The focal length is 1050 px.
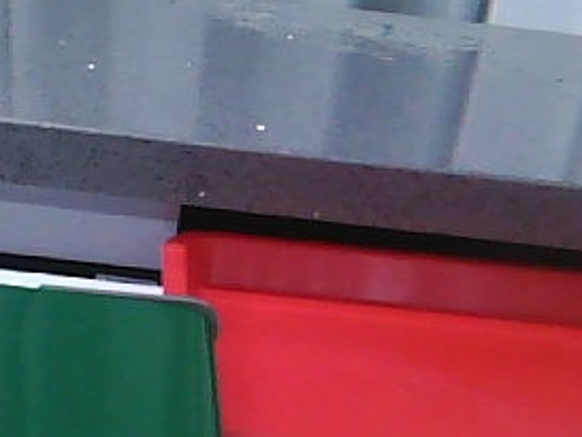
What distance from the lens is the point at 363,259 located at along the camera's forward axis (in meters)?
0.640

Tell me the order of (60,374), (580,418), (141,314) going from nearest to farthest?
(60,374) → (141,314) → (580,418)

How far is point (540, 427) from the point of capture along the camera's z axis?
0.547m

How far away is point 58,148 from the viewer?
59.3 centimetres

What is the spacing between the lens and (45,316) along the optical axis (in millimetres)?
421

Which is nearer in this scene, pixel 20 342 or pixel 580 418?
pixel 20 342

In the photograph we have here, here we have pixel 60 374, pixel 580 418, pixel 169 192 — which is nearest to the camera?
pixel 60 374

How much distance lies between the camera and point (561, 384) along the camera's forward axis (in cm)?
59.6

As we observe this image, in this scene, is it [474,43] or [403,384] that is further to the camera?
[474,43]

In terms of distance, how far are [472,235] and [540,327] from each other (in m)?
0.078

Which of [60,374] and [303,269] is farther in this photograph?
[303,269]

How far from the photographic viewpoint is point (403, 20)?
1154 mm

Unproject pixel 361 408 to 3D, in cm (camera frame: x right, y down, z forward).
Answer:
(3.5, 9.5, 53.2)

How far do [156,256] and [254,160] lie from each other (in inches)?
3.50

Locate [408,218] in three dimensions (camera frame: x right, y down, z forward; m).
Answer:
(0.067, 0.001, 0.626)

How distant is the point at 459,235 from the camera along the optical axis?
63.5 centimetres

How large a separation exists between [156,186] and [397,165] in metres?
0.138

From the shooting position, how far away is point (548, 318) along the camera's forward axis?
0.664 m

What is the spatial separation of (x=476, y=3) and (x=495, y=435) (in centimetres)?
78.6

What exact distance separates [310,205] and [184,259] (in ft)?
0.259

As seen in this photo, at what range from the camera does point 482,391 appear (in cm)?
57.4

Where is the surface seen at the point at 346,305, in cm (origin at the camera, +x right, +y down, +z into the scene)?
(3.3, 5.3, 64.3)
